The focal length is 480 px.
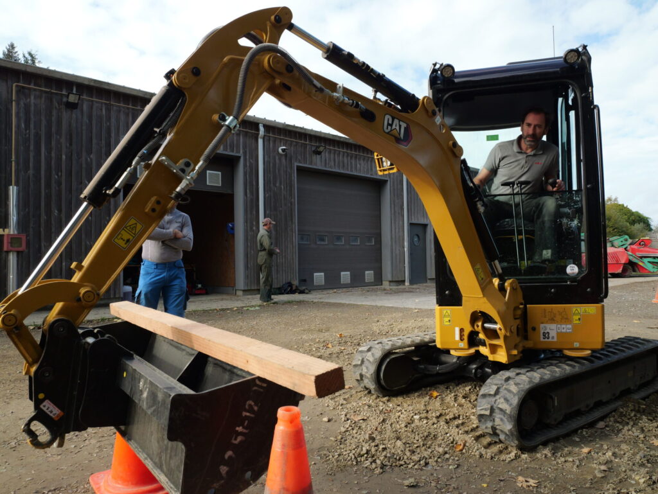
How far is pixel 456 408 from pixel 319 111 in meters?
2.60

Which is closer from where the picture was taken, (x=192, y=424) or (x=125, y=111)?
(x=192, y=424)

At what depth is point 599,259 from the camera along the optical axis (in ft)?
12.0

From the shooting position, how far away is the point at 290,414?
6.03 feet

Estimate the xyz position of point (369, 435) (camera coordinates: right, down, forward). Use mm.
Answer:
(288, 1327, 3377)

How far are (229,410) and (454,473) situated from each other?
1683 mm

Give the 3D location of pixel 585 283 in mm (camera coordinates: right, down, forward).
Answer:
(1967, 281, 3672)

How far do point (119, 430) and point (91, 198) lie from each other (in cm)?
118

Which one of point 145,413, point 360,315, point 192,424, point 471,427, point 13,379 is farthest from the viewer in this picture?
point 360,315

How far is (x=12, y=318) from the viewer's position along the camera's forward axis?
196cm

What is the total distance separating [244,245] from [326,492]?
10333 millimetres

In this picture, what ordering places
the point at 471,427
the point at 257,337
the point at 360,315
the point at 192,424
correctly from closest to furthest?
1. the point at 192,424
2. the point at 471,427
3. the point at 257,337
4. the point at 360,315

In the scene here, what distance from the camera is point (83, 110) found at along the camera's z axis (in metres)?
10.2

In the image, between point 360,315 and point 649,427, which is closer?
point 649,427

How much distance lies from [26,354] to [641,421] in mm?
4135

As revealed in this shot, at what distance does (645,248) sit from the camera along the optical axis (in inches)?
834

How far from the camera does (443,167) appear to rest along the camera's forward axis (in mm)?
3426

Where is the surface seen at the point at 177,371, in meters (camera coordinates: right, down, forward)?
(-0.91, 0.75, 2.87)

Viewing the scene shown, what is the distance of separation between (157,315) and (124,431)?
31.5 inches

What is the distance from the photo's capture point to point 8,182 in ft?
30.4

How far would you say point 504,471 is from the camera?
291 cm

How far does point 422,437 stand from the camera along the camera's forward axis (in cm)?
337

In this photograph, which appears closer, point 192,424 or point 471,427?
point 192,424
